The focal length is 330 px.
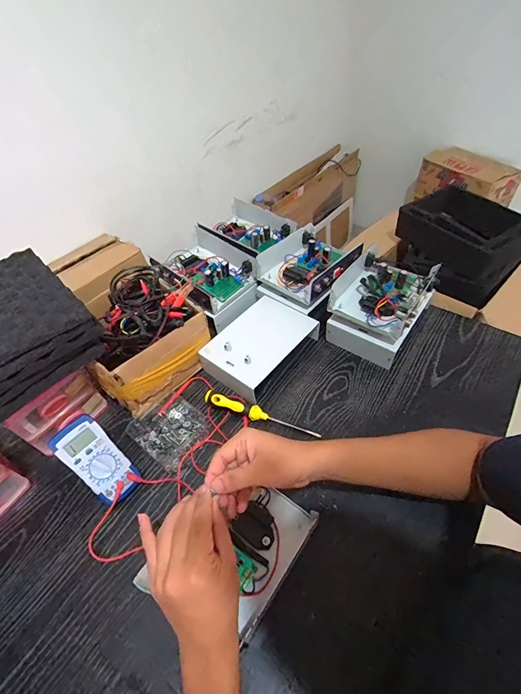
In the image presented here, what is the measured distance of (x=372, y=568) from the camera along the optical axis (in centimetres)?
45.0

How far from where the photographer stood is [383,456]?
414 mm

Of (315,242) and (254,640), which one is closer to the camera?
(254,640)

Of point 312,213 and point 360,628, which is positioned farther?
point 312,213

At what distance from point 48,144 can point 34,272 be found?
3.195ft

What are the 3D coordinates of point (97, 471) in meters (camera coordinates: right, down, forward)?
(-0.249, 0.191, 0.512)

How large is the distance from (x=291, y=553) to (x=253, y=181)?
159.6 centimetres

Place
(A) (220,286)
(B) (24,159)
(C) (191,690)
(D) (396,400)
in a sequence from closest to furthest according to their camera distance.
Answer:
1. (C) (191,690)
2. (D) (396,400)
3. (A) (220,286)
4. (B) (24,159)

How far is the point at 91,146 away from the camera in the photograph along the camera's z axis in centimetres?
127.3

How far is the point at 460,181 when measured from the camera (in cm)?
158.8

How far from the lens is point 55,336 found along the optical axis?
483 mm

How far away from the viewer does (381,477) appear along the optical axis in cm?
42.4

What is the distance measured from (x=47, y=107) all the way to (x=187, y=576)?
1488mm

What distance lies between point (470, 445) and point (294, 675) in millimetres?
352

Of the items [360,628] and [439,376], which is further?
[439,376]

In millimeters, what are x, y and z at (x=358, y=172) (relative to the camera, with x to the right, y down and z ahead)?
(598, -1068, 2048)

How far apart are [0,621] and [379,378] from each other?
27.05 inches

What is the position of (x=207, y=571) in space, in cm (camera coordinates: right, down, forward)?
(-5.0, 20.9, 31.2)

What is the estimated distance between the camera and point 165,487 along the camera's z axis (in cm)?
54.5

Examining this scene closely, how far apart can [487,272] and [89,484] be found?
3.099ft

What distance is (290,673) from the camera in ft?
1.29

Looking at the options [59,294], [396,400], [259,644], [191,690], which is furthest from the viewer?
[396,400]

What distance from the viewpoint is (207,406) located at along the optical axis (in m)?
0.62
